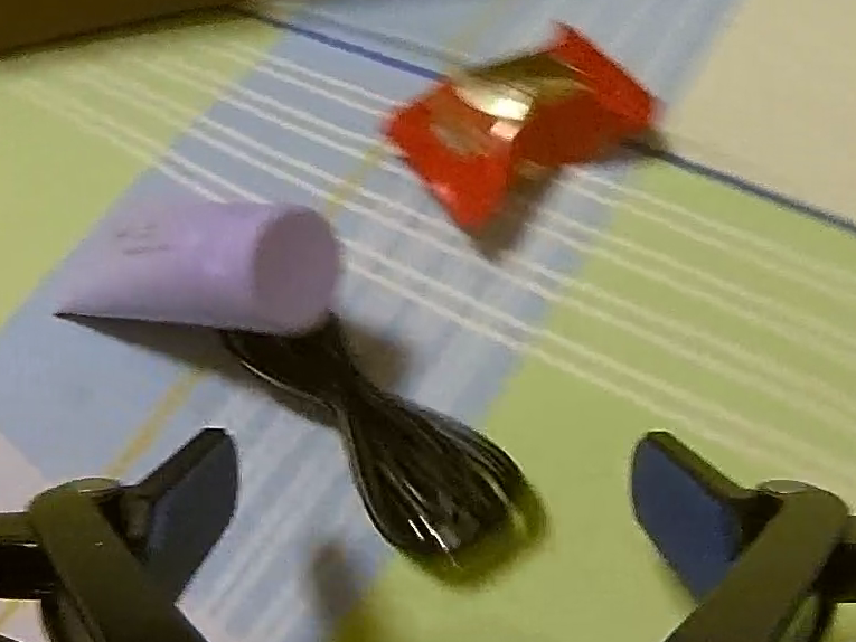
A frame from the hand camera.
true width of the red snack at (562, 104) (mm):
35
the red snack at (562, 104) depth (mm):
234
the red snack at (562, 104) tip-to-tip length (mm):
67
